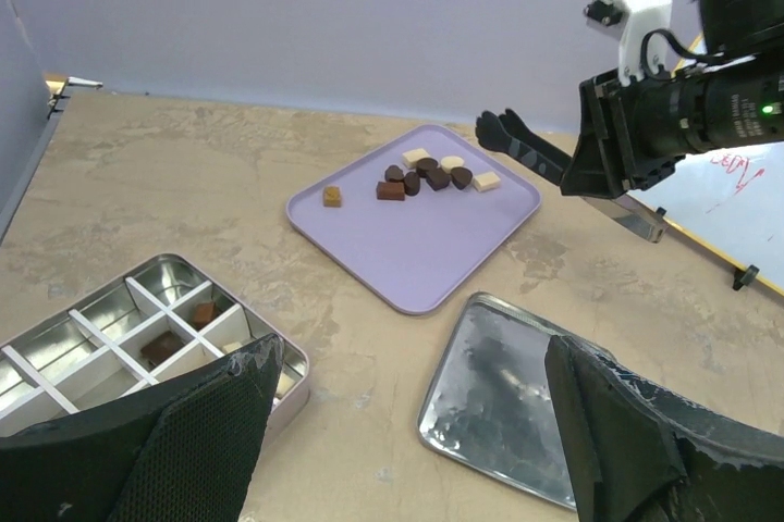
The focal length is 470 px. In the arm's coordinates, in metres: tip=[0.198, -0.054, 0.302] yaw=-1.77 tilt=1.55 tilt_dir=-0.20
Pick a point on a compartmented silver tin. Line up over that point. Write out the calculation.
Compartmented silver tin: at (94, 350)
Where the gripper would land: below the picture
Gap right in the picture ~ -0.228 m
Gap up in the picture ~ 0.118 m
Picture right, in the arm's axes = (cos(yaw), sin(yaw)) = (cos(-1.77), sin(-1.77)) = (-0.198, -0.980)
Picture up, in the arm's axes = (-sin(yaw), cos(yaw)) = (0.980, -0.198)
Move = gap right * picture right + gap up * picture up = -0.228 * (-0.198, -0.980) + 0.118 * (0.980, -0.198) = (0.161, 0.200) m
Goal = tip + move = (0.198, -0.054) + (0.161, 0.200) = (0.359, 0.146) m
Length of the move = sqrt(0.161**2 + 0.200**2) = 0.257 m
Lined up before the move (within 0.02 m)? 0.257 >= 0.02, so no
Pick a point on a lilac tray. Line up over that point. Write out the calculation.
Lilac tray: at (412, 245)
Where the gripper would land: below the picture
Gap right in the picture ~ 0.029 m
Gap up in the picture ~ 0.314 m
Picture right, in the arm's axes = (cos(yaw), sin(yaw)) = (cos(-1.77), sin(-1.77)) = (-0.198, -0.980)
Picture up, in the arm's axes = (-sin(yaw), cos(yaw)) = (0.980, -0.198)
Move = gap right * picture right + gap up * picture up = 0.029 * (-0.198, -0.980) + 0.314 * (0.980, -0.198) = (0.302, -0.091) m
Goal = tip + move = (0.198, -0.054) + (0.302, -0.091) = (0.500, -0.145) m
Length of the move = sqrt(0.302**2 + (-0.091)**2) = 0.315 m
Lined up before the move (within 0.02 m)? 0.315 >= 0.02, so no
